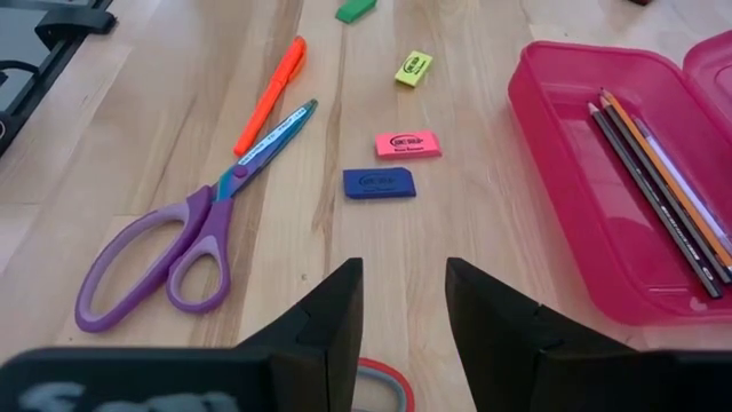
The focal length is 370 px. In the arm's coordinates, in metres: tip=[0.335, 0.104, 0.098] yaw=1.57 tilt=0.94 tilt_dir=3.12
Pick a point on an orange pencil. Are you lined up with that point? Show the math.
Orange pencil: at (679, 193)
Going straight down, the gripper lands at: (381, 354)
Gap right in the image ≈ 0.214 m
Gap up in the image ≈ 0.110 m
Image right, in the arm's axes = (cos(yaw), sin(yaw)) = (cos(1.57), sin(1.57)) = (0.001, 1.000)
Image up, in the arm's axes = (-sin(yaw), cos(yaw)) = (-1.000, 0.001)
Move = gap right × image right + gap up × image up = 0.214 × (0.001, 1.000) + 0.110 × (-1.000, 0.001) = (-0.110, 0.214) m
Target = tip + move = (0.335, 0.104) + (-0.110, 0.214) = (0.225, 0.318) m
Length of the move = √((-0.110)² + 0.214²) = 0.241 m
Lined up (within 0.02 m)? 0.241 ≥ 0.02, so no
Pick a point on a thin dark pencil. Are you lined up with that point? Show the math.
Thin dark pencil: at (665, 212)
Going straight down, the gripper lands at: (381, 354)
Gap right in the image ≈ 0.197 m
Gap up in the image ≈ 0.095 m
Image right, in the arm's axes = (cos(yaw), sin(yaw)) = (cos(1.57), sin(1.57)) = (0.001, 1.000)
Image up, in the arm's axes = (-sin(yaw), cos(yaw)) = (-1.000, 0.001)
Move = gap right × image right + gap up × image up = 0.197 × (0.001, 1.000) + 0.095 × (-1.000, 0.001) = (-0.095, 0.197) m
Target = tip + move = (0.335, 0.104) + (-0.095, 0.197) = (0.240, 0.301) m
Length of the move = √((-0.095)² + 0.197²) = 0.219 m
Lined up (within 0.02 m)? 0.219 ≥ 0.02, so no
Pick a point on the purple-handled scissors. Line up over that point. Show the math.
Purple-handled scissors: at (201, 212)
Going straight down, the gripper lands at: (381, 354)
Gap right in the image ≈ -0.113 m
Gap up in the image ≈ 0.080 m
Image right, in the arm's axes = (cos(yaw), sin(yaw)) = (cos(1.57), sin(1.57)) = (0.001, 1.000)
Image up, in the arm's axes = (-sin(yaw), cos(yaw)) = (-1.000, 0.001)
Move = gap right × image right + gap up × image up = -0.113 × (0.001, 1.000) + 0.080 × (-1.000, 0.001) = (-0.080, -0.113) m
Target = tip + move = (0.335, 0.104) + (-0.080, -0.113) = (0.255, -0.009) m
Length of the move = √((-0.080)² + (-0.113)²) = 0.138 m
Already lined up (within 0.02 m)? 0.138 ≥ 0.02, so no
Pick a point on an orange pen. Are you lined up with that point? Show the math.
Orange pen: at (293, 61)
Going straight down, the gripper lands at: (381, 354)
Gap right in the image ≈ -0.074 m
Gap up in the image ≈ 0.234 m
Image right, in the arm's axes = (cos(yaw), sin(yaw)) = (cos(1.57), sin(1.57)) = (0.001, 1.000)
Image up, in the arm's axes = (-sin(yaw), cos(yaw)) = (-1.000, 0.001)
Move = gap right × image right + gap up × image up = -0.074 × (0.001, 1.000) + 0.234 × (-1.000, 0.001) = (-0.234, -0.074) m
Target = tip + move = (0.335, 0.104) + (-0.234, -0.074) = (0.101, 0.030) m
Length of the move = √((-0.234)² + (-0.074)²) = 0.245 m
Lined up (within 0.02 m)? 0.245 ≥ 0.02, so no
